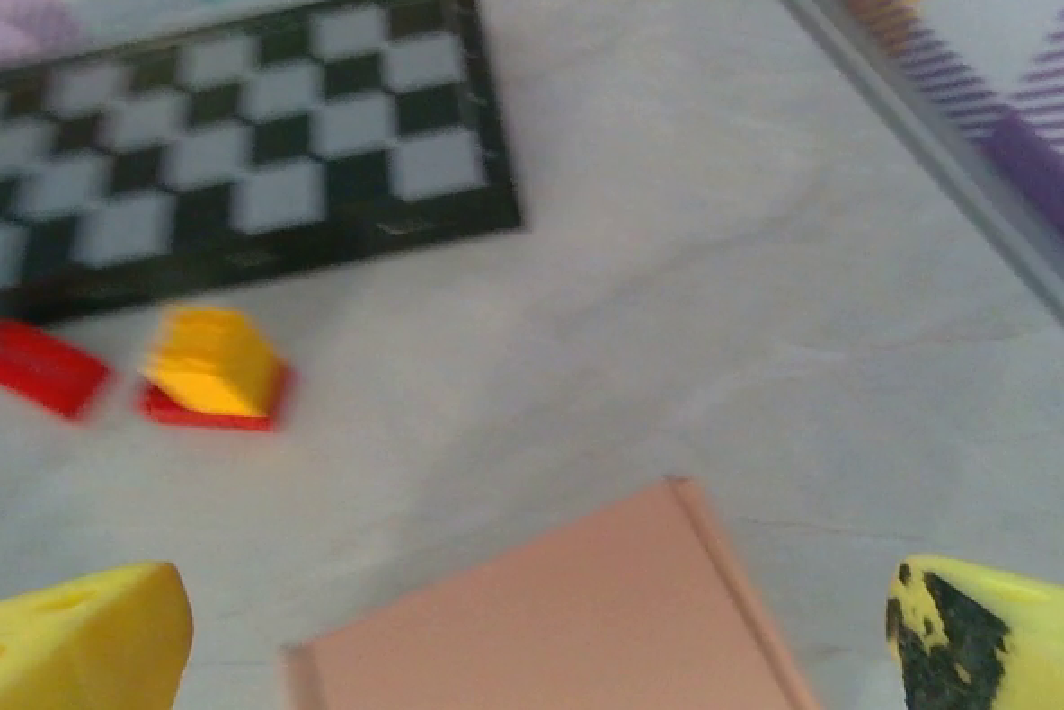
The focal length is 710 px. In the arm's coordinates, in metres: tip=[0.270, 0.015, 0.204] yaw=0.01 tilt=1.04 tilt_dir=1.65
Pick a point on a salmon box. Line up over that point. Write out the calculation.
Salmon box: at (550, 635)
Going straight down, the gripper lands at: (584, 704)
Offset right in the picture ≈ -0.010 m
Offset up in the picture ≈ 0.020 m
Picture right, in the arm's axes = (cos(yaw), sin(yaw)) = (cos(0.01), sin(0.01)) = (1.000, 0.010)
Picture up, in the arm's axes = (-sin(yaw), cos(yaw)) = (-0.010, 1.000)
Move = offset right * picture right + offset up * picture up = -0.010 * (1.000, 0.010) + 0.020 * (-0.010, 1.000) = (-0.010, 0.020) m
Goal = tip + move = (0.270, 0.015) + (-0.010, 0.020) = (0.260, 0.035) m
Distance to move = sqrt((-0.010)^2 + 0.020^2) = 0.022 m
Lined up before the move (within 0.02 m)? 0.022 >= 0.02, so no
